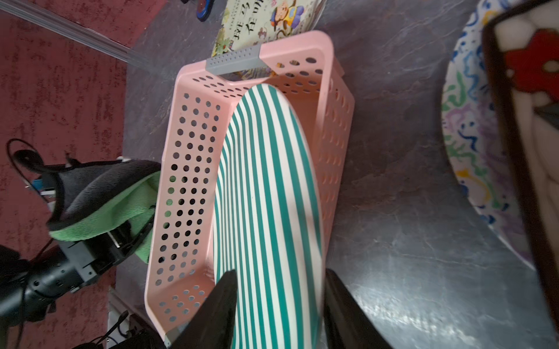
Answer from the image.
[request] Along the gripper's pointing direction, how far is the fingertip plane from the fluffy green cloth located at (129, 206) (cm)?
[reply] Something like 14 cm.
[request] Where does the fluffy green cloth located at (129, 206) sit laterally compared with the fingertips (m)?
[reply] Best guess: 0.19 m to the left.
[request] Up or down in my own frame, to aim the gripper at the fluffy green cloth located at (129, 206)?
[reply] It's down in the gripper's frame.
